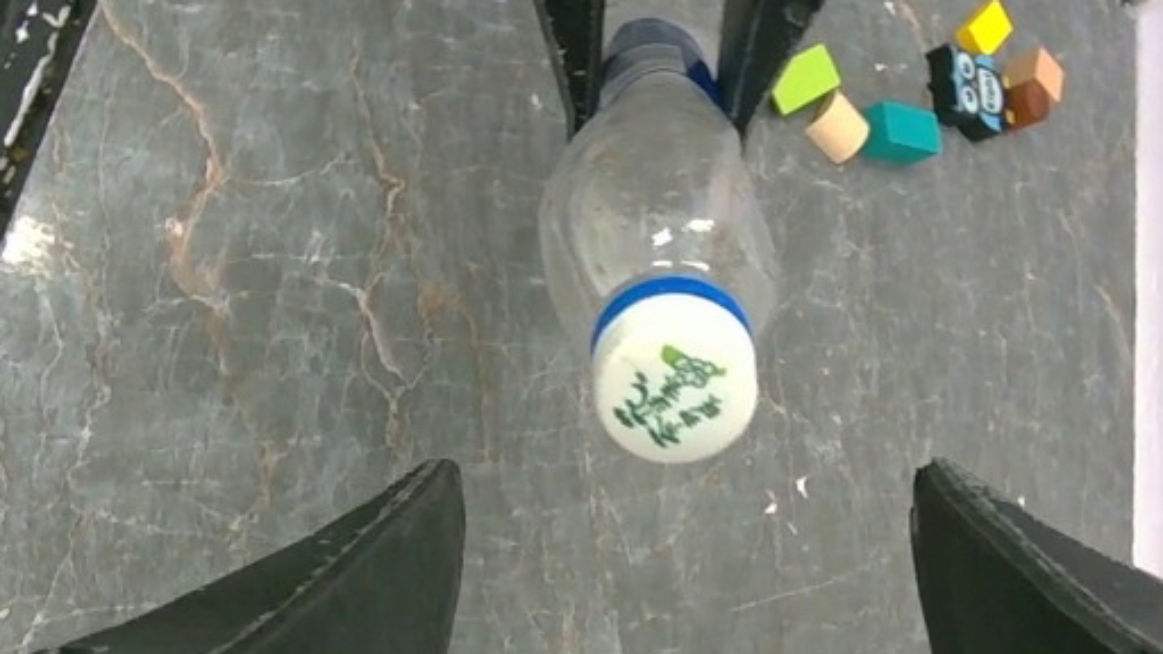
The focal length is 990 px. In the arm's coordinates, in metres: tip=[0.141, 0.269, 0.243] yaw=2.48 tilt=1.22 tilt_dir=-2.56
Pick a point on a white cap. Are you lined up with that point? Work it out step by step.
White cap: pixel (678, 391)
Where the gripper would land if lowered straight down: (223, 525)
Gap right in the image ~ 0.013 m
Gap up in the image ~ 0.016 m
Image right, in the arm's axes = (cos(yaw), sin(yaw)) = (cos(2.48), sin(2.48)) = (-0.789, 0.614)
Image up, in the arm's axes = (-sin(yaw), cos(yaw)) = (-0.614, -0.789)
Move = gap right * image right + gap up * image up = 0.013 * (-0.789, 0.614) + 0.016 * (-0.614, -0.789) = (-0.020, -0.005) m
New position = tip + move = (0.141, 0.269) + (-0.020, -0.005) = (0.121, 0.264) m
Length of the move = sqrt((-0.020)**2 + (-0.005)**2) = 0.021 m
Lined up (within 0.02 m)? 0.021 >= 0.02, so no
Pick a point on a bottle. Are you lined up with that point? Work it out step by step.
Bottle: pixel (664, 141)
Where the gripper would land if lowered straight down: (223, 525)
Gap right in the image ~ 0.037 m
Gap up in the image ~ 0.084 m
Image right, in the arm's axes = (cos(yaw), sin(yaw)) = (cos(2.48), sin(2.48)) = (-0.789, 0.614)
Image up, in the arm's axes = (-sin(yaw), cos(yaw)) = (-0.614, -0.789)
Move = gap right * image right + gap up * image up = 0.037 * (-0.789, 0.614) + 0.084 * (-0.614, -0.789) = (-0.081, -0.044) m
New position = tip + move = (0.141, 0.269) + (-0.081, -0.044) = (0.060, 0.225) m
Length of the move = sqrt((-0.081)**2 + (-0.044)**2) = 0.092 m
Lined up (within 0.02 m)? 0.092 >= 0.02, so no
